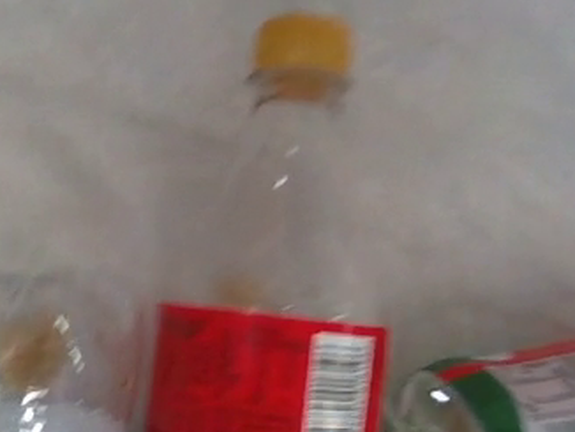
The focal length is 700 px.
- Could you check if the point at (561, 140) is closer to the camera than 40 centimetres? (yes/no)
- yes
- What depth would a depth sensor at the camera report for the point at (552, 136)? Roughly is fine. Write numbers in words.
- thirty-one centimetres
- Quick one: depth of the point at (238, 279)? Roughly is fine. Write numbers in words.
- twenty-five centimetres
